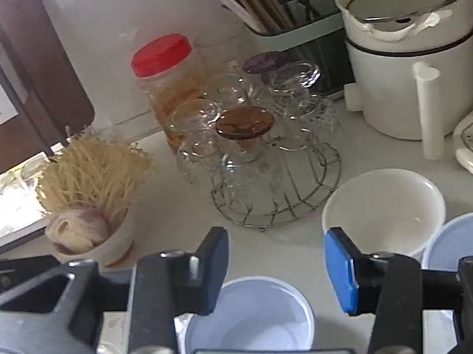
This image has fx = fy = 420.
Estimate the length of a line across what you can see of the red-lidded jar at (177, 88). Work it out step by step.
True size ≈ 9.1 cm
Opposite edges: (150, 102), (205, 75)
Size in pixels = √((205 − 150)² + (102 − 75)²) = 61 px
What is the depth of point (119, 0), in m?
0.580
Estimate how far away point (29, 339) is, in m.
0.053
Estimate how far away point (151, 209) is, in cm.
55.6
